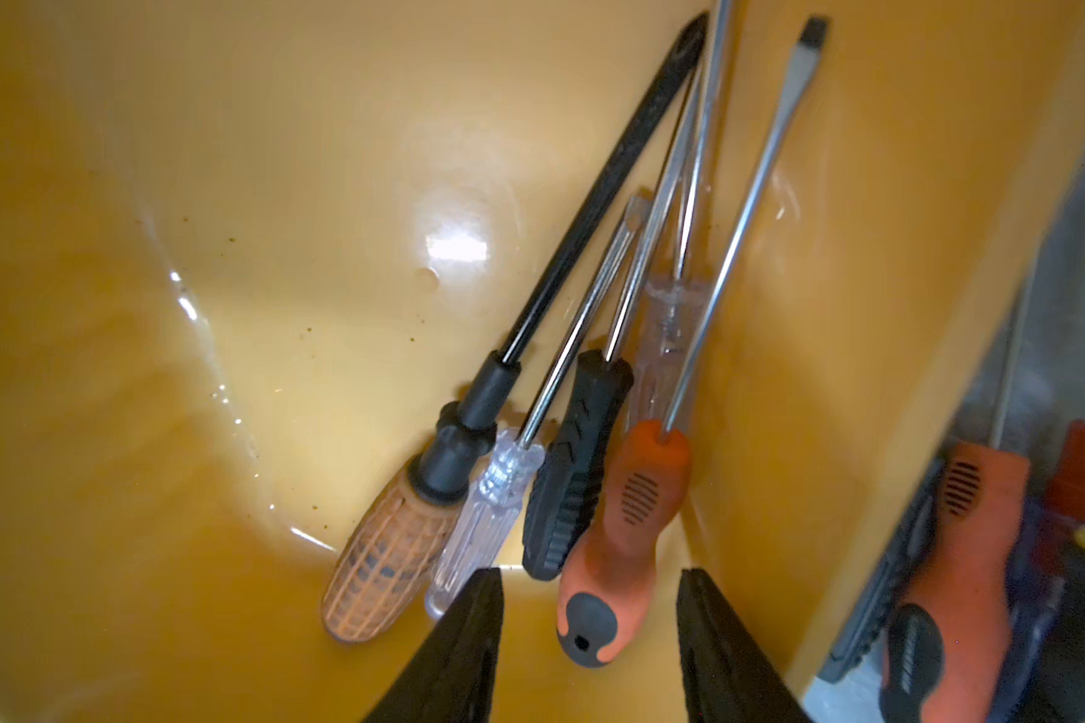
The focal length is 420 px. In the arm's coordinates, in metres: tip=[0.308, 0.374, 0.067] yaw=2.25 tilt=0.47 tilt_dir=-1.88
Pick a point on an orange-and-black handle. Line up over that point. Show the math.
Orange-and-black handle: pixel (950, 626)
Where the gripper would land: (601, 544)
Offset right in the image: about 0.089 m
Offset up in the image: about -0.017 m
Image right, in the arm's axes = (cos(yaw), sin(yaw)) = (cos(2.25), sin(2.25)) = (-0.628, 0.778)
Image up, in the arm's axes = (-sin(yaw), cos(yaw)) = (-0.778, -0.628)
Move = offset right * image right + offset up * image up = 0.089 * (-0.628, 0.778) + (-0.017) * (-0.778, -0.628) = (-0.043, 0.080) m
Goal = tip + move = (0.308, 0.374) + (-0.043, 0.080) = (0.265, 0.454) m
Distance to move = sqrt((-0.043)^2 + 0.080^2) = 0.091 m
Lined up to begin with (within 0.02 m)? 0.091 >= 0.02, so no
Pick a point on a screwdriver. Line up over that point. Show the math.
Screwdriver: pixel (406, 526)
Where the gripper would land: (601, 544)
Offset right in the image: about -0.057 m
Offset up in the image: about 0.001 m
Image right, in the arm's axes = (cos(yaw), sin(yaw)) = (cos(2.25), sin(2.25)) = (-0.628, 0.778)
Image up, in the arm's axes = (-sin(yaw), cos(yaw)) = (-0.778, -0.628)
Move = offset right * image right + offset up * image up = -0.057 * (-0.628, 0.778) + 0.001 * (-0.778, -0.628) = (0.035, -0.045) m
Goal = tip + move = (0.308, 0.374) + (0.035, -0.045) = (0.343, 0.329) m
Distance to move = sqrt(0.035^2 + (-0.045)^2) = 0.057 m
Lined up to begin with (within 0.02 m)? 0.057 >= 0.02, so no
